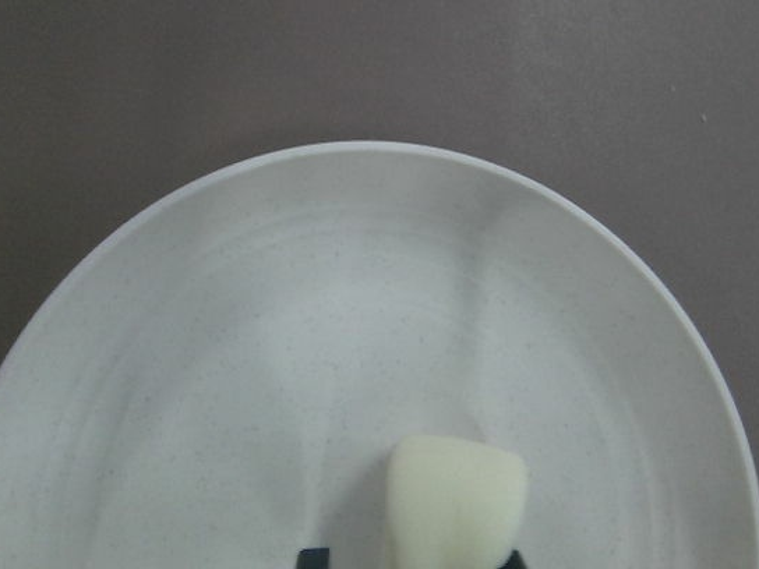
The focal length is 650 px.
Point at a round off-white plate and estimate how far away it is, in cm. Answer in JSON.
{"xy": [205, 398], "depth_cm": 17.9}
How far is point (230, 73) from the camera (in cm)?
20.8
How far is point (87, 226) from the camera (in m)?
0.19
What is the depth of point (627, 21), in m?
0.23
